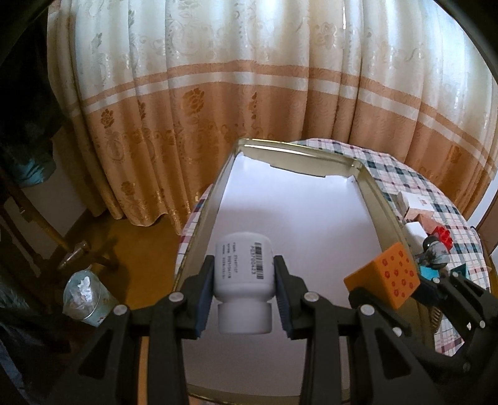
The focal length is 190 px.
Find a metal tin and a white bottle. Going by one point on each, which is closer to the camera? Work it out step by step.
Metal tin: at (372, 193), depth ~ 21.1 cm
White bottle: at (244, 282), depth ~ 8.9 cm
Compare the depths: 8.9 < 21.1
Answer: white bottle
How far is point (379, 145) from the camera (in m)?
0.399
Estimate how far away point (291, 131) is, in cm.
46.2
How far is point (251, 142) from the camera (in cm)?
26.4
